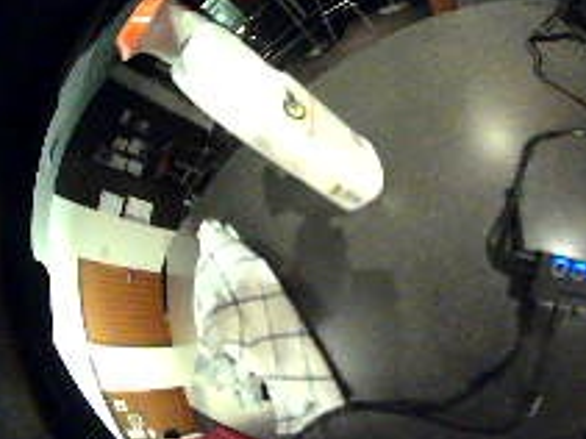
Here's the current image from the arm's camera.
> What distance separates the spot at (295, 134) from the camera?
19.6 cm.
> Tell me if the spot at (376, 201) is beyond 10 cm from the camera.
Yes.
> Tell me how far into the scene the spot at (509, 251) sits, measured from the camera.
14.0 cm.
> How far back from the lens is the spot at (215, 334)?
29.5 cm.
